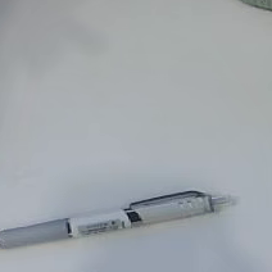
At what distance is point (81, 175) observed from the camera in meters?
0.395

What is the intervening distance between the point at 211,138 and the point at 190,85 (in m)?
0.043

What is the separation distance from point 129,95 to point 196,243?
0.114m

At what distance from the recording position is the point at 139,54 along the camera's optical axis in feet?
1.435

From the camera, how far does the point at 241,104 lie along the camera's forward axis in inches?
16.03

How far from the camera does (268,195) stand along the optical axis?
14.67 inches

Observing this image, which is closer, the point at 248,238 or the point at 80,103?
the point at 248,238

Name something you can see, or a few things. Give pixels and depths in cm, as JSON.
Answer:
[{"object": "grey pen", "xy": [102, 221], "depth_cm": 36.8}]

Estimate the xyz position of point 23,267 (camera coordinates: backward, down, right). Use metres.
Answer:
(-0.370, 0.076, -0.064)

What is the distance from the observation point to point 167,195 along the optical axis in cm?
37.9

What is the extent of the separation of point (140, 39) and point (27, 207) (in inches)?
5.53

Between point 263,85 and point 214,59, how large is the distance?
0.039 metres

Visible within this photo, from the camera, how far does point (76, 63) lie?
439mm

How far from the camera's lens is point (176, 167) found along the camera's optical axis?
1.279 feet

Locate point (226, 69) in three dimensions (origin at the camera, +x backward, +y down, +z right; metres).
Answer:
(-0.422, -0.045, 0.061)

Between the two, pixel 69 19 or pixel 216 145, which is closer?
pixel 216 145

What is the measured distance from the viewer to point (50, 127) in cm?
41.6

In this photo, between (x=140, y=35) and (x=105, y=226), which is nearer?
(x=105, y=226)
